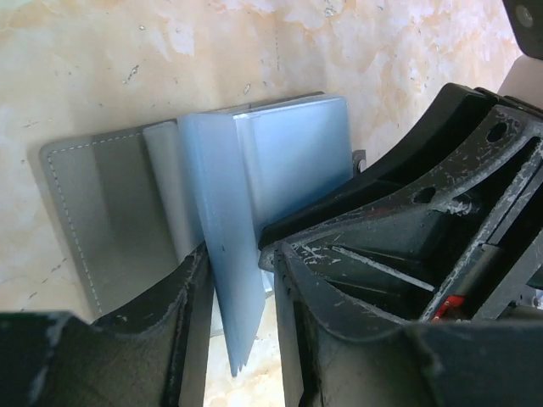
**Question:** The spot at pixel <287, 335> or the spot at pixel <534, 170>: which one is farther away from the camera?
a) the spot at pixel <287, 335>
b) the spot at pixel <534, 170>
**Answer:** b

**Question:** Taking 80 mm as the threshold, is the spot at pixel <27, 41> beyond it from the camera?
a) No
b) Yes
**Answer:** b

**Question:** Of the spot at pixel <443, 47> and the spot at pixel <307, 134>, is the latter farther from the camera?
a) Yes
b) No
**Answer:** b

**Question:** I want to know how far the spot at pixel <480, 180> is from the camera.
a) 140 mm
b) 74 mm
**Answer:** a

